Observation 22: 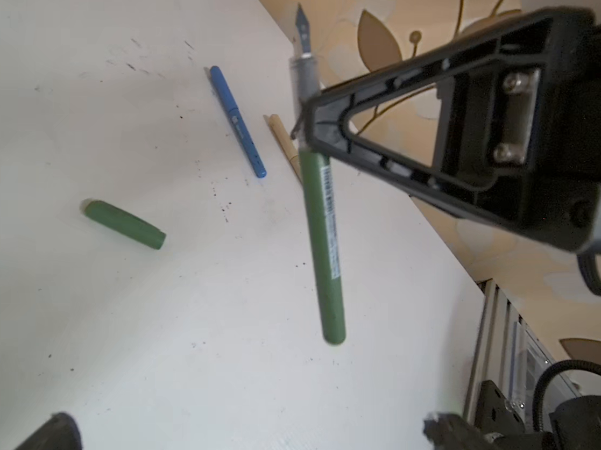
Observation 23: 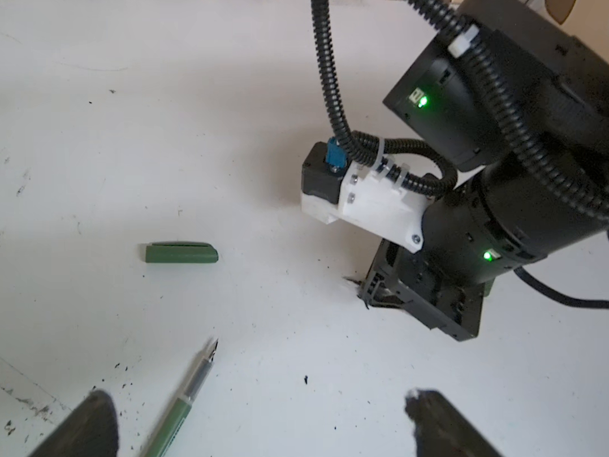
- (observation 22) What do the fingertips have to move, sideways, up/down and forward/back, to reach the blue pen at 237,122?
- left 0.7 inches, up 0.3 inches, forward 13.4 inches
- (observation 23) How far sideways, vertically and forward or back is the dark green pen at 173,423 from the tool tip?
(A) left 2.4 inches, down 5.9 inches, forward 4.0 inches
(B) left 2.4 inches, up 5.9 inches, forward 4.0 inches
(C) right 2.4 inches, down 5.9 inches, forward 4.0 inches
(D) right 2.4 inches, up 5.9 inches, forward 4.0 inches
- A
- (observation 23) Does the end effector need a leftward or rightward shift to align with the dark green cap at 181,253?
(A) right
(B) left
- B
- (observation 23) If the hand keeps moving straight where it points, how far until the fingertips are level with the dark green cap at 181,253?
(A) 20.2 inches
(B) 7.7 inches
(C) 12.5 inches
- B
